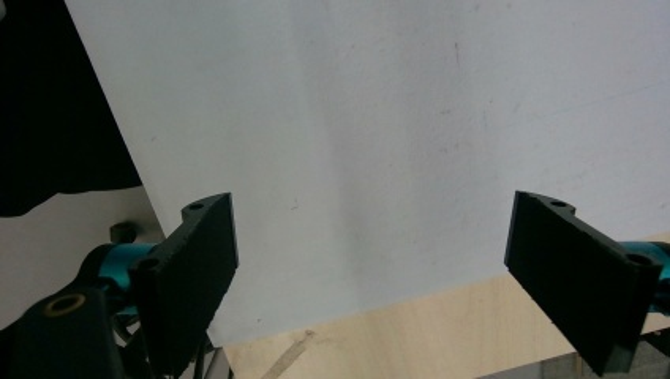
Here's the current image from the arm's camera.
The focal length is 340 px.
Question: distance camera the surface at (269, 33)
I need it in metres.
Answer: 0.223 metres

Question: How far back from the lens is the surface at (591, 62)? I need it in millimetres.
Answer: 241 millimetres

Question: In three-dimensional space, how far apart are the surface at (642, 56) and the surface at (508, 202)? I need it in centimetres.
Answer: 13.6 centimetres

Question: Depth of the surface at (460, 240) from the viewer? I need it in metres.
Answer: 0.269 metres

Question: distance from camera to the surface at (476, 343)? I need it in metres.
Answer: 0.325 metres

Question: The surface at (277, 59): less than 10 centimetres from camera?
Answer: no

